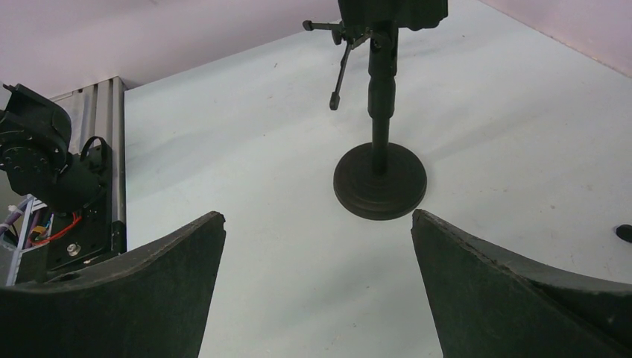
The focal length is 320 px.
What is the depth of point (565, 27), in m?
0.525
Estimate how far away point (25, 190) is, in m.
0.346
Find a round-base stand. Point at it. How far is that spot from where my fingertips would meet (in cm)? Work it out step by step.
Where the fingertips would meet: pixel (317, 217), depth: about 14.9 cm
Round-base stand: pixel (382, 197), depth: about 36.1 cm
Forward = object depth - fingertip depth = 36.1 - 14.9 = 21.2 cm
Right of the fingertips: about 7.2 cm
Down from the fingertips: about 0.2 cm
Straight-line distance = sqrt(forward^2 + right^2 + down^2) = sqrt(21.2^2 + 7.2^2 + 0.2^2) = 22.4 cm
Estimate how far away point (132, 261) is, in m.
0.086
